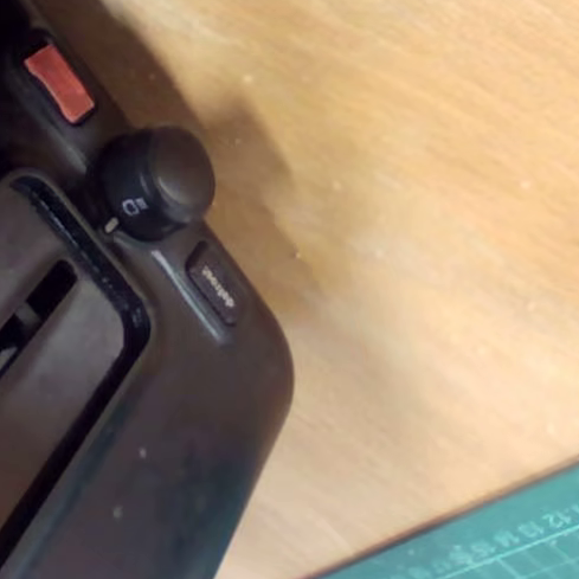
Input: If the small red button were picked up and set down at the round black knob, which way would it have moved across the image: left or right?
Output: right
Input: Is the round black knob narrow enough for fingers limited to a 2 cm opening? (yes/no)
Output: No
Input: To get the small red button to the round black knob, which way does it have to go in the frame: down or up?
Output: down
